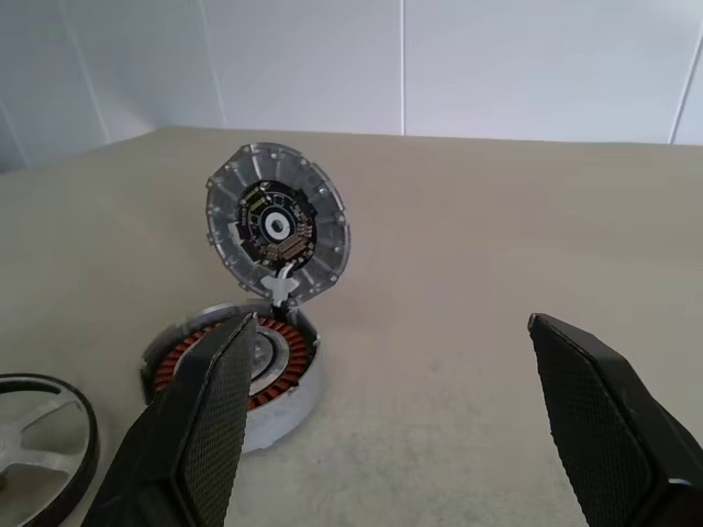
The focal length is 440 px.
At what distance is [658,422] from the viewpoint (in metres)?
0.066

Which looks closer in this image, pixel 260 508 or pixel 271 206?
pixel 260 508

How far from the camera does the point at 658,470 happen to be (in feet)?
0.197

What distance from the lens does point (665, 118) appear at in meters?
0.603

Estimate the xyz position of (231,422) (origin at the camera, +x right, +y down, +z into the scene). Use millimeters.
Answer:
(-22, 32, 84)

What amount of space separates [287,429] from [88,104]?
1.054 m

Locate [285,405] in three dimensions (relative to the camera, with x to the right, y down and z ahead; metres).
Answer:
(-0.028, 0.065, 0.194)

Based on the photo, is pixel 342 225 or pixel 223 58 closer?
pixel 342 225

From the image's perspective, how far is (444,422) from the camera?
0.686 feet

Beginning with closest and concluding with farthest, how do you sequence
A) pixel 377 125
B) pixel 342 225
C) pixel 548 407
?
pixel 548 407 → pixel 342 225 → pixel 377 125

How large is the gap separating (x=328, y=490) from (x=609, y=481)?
0.137 meters

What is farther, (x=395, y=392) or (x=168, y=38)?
(x=168, y=38)

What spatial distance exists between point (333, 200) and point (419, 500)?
0.466 feet

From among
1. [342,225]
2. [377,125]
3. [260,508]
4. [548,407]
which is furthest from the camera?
[377,125]

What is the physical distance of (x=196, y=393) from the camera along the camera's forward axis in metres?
0.073

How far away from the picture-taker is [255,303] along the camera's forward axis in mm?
262

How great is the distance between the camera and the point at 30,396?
0.236 meters

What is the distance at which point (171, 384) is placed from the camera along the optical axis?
7.6cm

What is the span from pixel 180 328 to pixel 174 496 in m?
0.197

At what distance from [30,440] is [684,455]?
261 mm

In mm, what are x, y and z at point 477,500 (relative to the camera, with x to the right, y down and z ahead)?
(53, 98, 175)

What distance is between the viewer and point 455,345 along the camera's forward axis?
0.841 feet

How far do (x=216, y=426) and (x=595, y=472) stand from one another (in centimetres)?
6.7
